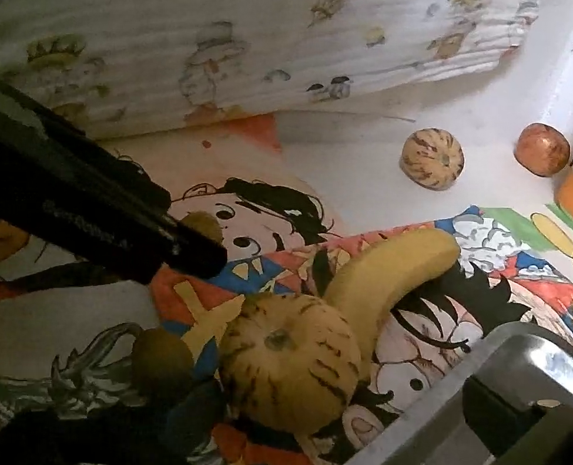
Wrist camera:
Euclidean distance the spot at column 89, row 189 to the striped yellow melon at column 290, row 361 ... 3.4 in.
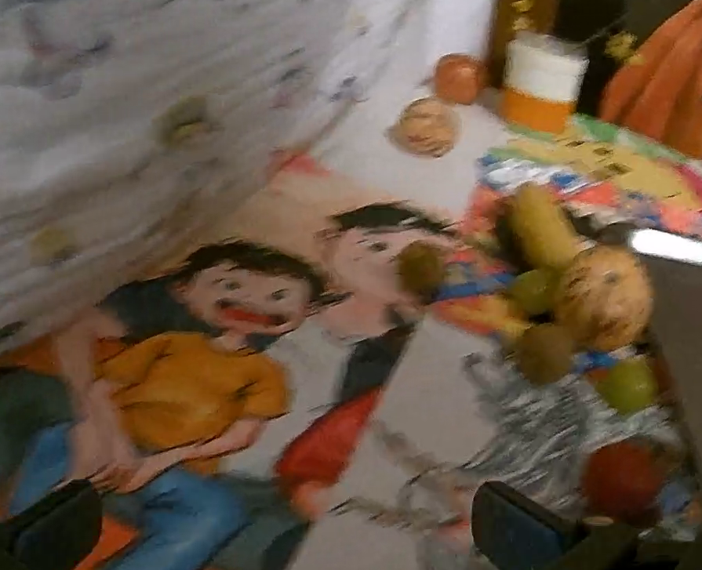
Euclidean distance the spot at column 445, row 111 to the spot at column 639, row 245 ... 7.7 in.
